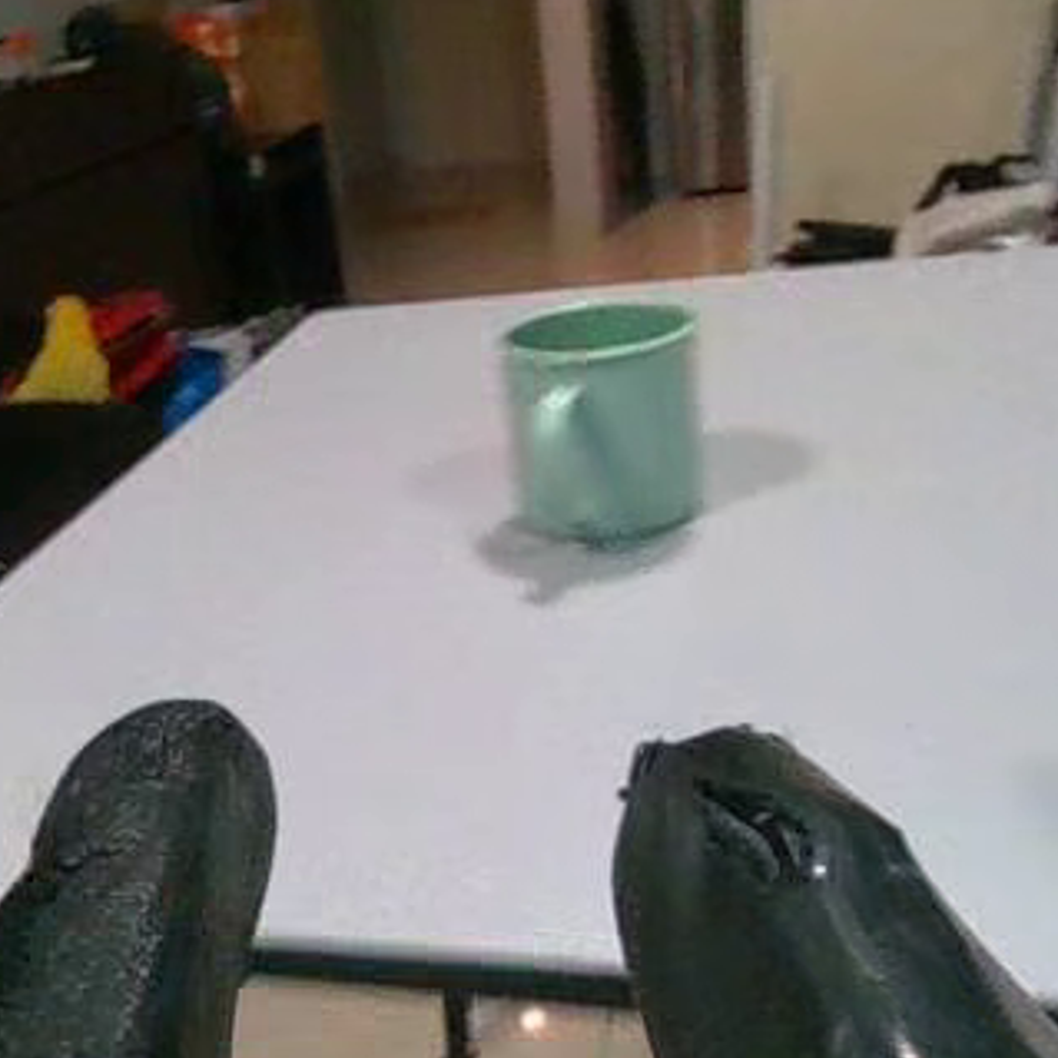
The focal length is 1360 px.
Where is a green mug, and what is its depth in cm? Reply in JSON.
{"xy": [605, 422], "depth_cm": 50.5}
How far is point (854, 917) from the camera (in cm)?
6.9
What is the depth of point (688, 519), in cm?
53.7
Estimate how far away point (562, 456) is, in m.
0.511
